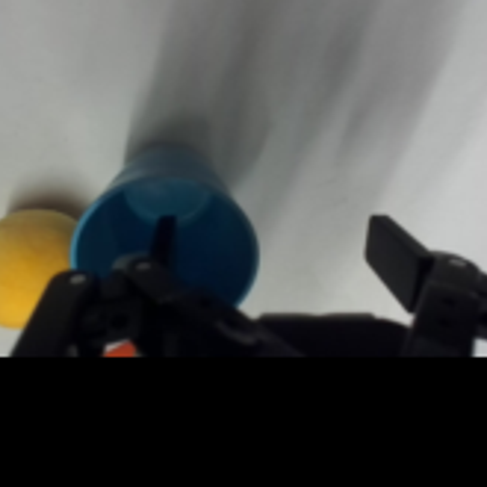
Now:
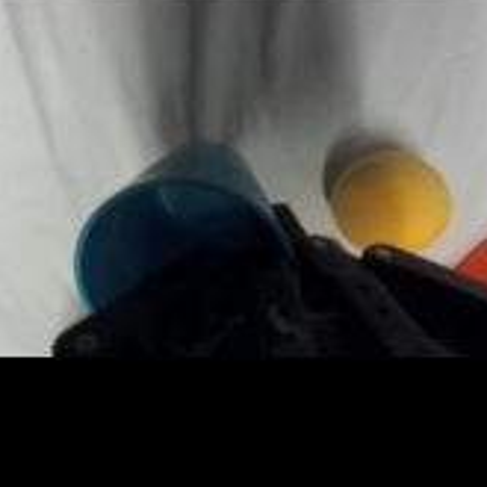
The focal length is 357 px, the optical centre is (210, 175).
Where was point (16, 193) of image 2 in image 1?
out of view
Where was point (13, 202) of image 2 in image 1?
out of view
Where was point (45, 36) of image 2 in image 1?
out of view
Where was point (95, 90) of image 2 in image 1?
out of view
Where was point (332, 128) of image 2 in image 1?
[26, 166]
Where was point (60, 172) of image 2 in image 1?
out of view
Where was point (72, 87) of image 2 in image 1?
out of view
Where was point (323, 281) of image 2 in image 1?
on the gripper
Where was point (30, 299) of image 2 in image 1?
out of view
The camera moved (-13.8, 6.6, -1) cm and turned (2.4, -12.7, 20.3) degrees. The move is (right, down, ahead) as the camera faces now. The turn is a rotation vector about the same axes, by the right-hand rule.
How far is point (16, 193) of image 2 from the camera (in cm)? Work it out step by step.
In image 1: out of view, so can't triangulate
Depth by eye ≈ 26.3 cm
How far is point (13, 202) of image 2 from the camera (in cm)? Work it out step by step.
In image 1: out of view, so can't triangulate
Depth by eye ≈ 26.6 cm
